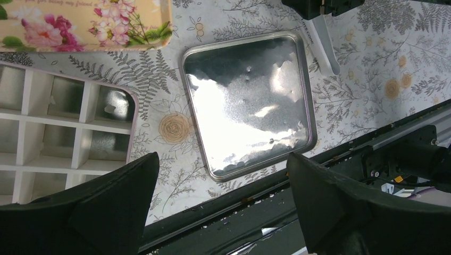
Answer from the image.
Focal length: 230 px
> Is the floral tray @ (44, 25) positioned on the right or on the left of the silver metal tin @ (244, 74), as seen in the image?
[a] right
[b] left
[b] left
> If the robot picked up the silver metal tin @ (244, 74), which way would it have to carry it in the image to reach the floral tray @ (44, 25), down or up?
[a] down
[b] up
[b] up
